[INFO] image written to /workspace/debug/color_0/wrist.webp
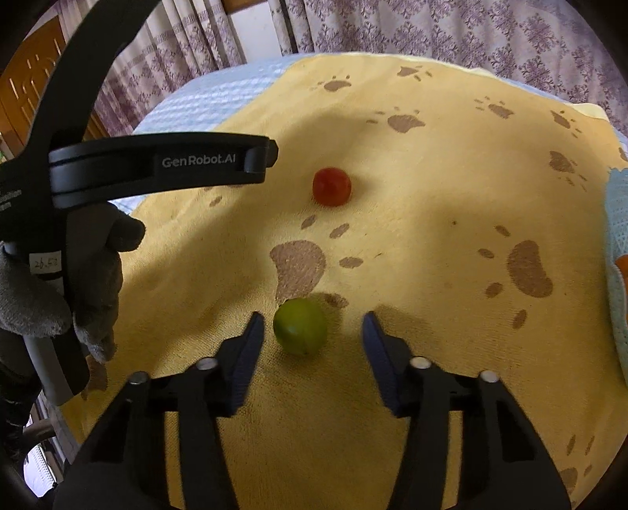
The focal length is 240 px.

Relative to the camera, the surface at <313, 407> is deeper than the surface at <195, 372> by 3 centimetres.
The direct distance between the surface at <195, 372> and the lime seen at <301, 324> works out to 5 centimetres.
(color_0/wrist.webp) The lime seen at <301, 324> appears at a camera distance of 11 centimetres.
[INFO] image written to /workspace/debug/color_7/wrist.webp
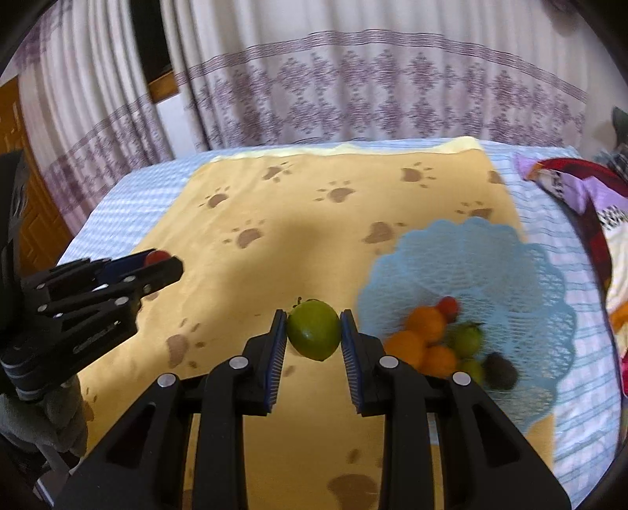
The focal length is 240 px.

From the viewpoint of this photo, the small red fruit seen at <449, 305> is 19 centimetres away.
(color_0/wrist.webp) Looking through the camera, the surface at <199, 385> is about 7 centimetres away.
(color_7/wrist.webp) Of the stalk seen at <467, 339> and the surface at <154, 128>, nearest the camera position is the stalk seen at <467, 339>.
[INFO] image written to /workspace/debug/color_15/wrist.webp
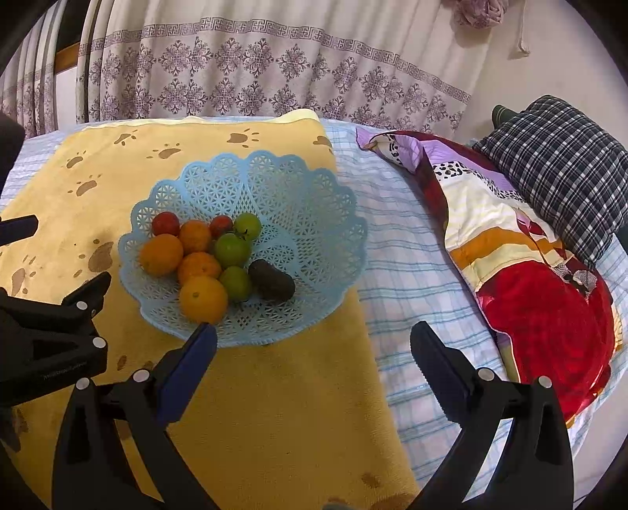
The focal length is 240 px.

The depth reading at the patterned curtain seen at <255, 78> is 62 centimetres.
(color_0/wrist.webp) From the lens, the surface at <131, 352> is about 14 centimetres away.
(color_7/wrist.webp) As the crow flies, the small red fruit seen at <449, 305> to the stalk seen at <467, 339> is 4 centimetres.
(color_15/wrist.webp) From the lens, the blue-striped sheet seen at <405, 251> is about 27 centimetres away.
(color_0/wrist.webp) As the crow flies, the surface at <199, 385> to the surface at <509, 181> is 24 centimetres.
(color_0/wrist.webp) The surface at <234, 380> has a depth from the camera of 7 centimetres.
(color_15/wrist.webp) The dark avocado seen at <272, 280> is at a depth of 18 centimetres.
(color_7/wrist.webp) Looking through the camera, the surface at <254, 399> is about 6 centimetres away.
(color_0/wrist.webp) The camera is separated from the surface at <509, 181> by 14 centimetres.
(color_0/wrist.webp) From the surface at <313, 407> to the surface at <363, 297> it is 7 centimetres.
